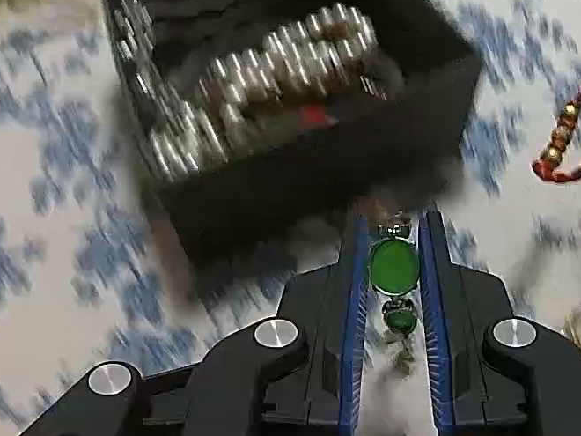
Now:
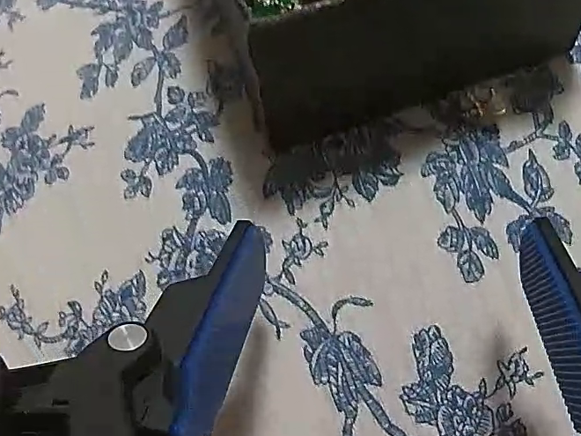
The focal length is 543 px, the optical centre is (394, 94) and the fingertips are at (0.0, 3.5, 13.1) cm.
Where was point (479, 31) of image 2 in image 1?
[367, 152]
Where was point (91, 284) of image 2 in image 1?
[55, 375]
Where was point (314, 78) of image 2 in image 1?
[220, 210]
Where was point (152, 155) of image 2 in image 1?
[96, 266]
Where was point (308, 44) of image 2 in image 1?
[208, 193]
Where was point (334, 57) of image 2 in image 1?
[236, 192]
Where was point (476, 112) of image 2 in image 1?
[367, 218]
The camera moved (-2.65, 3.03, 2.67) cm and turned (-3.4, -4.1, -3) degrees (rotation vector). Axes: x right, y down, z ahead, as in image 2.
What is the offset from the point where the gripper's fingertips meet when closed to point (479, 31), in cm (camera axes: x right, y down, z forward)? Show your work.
In image 1: (367, 152)
Lens distortion: small
Corrected for the turn = (367, 152) rotated by (3.4, 4.1, 3) degrees = (404, 119)
Disparity in y = 119 - 31 = 88 px
Pixels from centre = 119 - 94 = 25 px
Depth = (focal length * move down - pixels from centre * move ahead) / disparity = (543 * 3.03 - 25 * 2.67) / 88 = (1645.29 - 66.75) / 88 = 1578.54 / 88 = 17.9 cm
Right of the camera = (x - centre x) * depth / focal length = (479 - 394) * 17.9 / 543 = 2.8 cm
Down from the camera = (y - centre y) * depth / focal length = (31 - 94) * 17.9 / 543 = -2.1 cm
Offset = (right, down, depth) - fingertips = (2.8, -2.1, 17.9) - (0.0, 3.5, 13.1) = (2.8, -5.6, 4.8) cm
Between the fingers? no
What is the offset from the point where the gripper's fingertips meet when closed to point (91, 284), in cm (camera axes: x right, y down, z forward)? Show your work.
In image 1: (55, 375)
Lens distortion: too large to triangulate
Estimated depth ~ 13.6 cm
Right of the camera ~ -9.0 cm
Down from the camera ~ 5.6 cm
Offset = (right, down, depth) - fingertips = (-9.0, 5.6, 13.6) - (0.0, 3.5, 13.1) = (-9.0, 2.1, 0.5) cm
Between the fingers? no
